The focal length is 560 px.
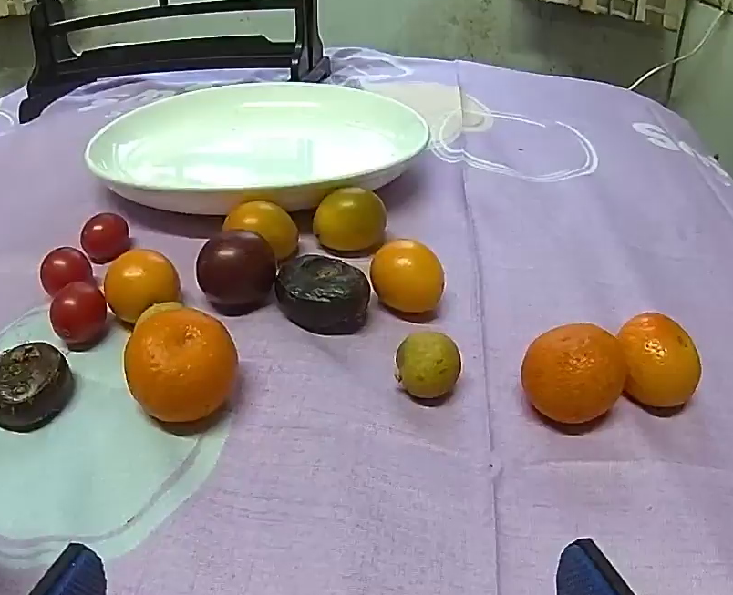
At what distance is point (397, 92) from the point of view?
55.7 centimetres

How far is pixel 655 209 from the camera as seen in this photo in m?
0.386

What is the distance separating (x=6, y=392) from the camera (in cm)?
20.0

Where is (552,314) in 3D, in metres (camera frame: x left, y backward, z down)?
(-0.095, -0.279, 0.007)

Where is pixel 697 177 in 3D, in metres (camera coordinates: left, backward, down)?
(-0.306, -0.451, -0.123)

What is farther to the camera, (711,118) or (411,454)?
(711,118)

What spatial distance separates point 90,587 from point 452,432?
15.5 centimetres

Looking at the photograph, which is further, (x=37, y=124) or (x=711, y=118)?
(x=711, y=118)

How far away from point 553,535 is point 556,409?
0.052 meters

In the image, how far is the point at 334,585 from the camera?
6.31 inches

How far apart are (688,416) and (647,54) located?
3.656ft

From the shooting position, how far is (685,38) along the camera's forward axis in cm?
99.1

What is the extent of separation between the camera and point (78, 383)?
0.751ft

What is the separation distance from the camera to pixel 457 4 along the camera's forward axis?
1076 mm

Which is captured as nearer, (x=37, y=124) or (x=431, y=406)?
(x=431, y=406)

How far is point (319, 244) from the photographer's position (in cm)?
32.8

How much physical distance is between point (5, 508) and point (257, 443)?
10.5 centimetres

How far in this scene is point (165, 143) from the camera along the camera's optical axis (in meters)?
0.445

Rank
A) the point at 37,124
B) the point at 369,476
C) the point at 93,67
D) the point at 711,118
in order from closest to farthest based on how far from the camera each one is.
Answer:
the point at 369,476 < the point at 37,124 < the point at 93,67 < the point at 711,118

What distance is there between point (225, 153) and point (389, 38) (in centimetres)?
86.6

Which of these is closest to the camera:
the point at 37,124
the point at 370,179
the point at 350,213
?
the point at 350,213

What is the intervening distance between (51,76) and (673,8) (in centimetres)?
103.8

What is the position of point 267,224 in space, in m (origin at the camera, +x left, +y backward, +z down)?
(0.052, -0.294, -0.039)
